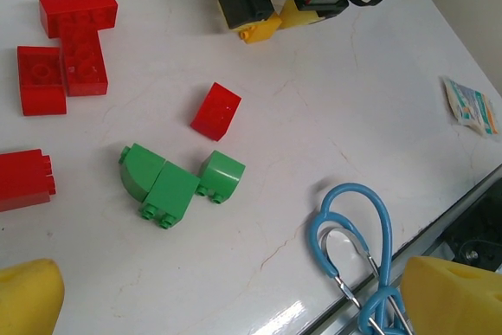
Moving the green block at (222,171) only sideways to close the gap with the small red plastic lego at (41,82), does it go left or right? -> left
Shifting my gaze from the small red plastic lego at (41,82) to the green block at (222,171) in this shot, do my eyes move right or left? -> right
